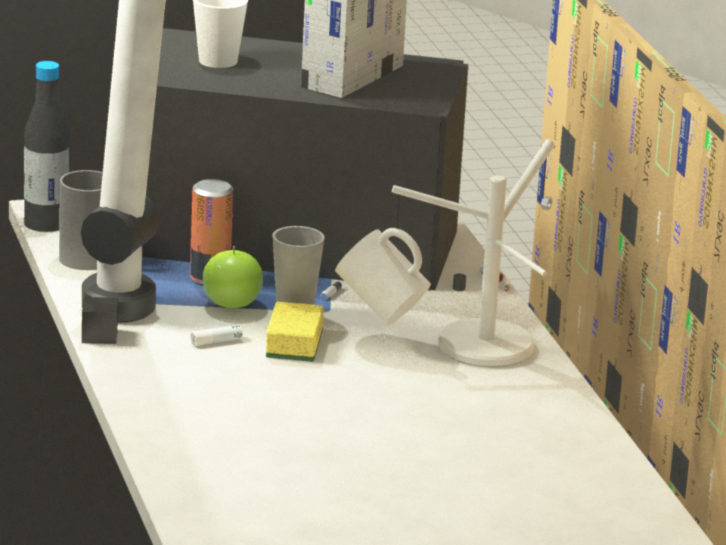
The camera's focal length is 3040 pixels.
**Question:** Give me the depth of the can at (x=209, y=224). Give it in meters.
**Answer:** 3.97 m.

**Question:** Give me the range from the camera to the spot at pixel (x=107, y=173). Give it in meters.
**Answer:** 3.83 m.

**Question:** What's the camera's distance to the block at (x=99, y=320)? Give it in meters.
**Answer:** 3.82 m.

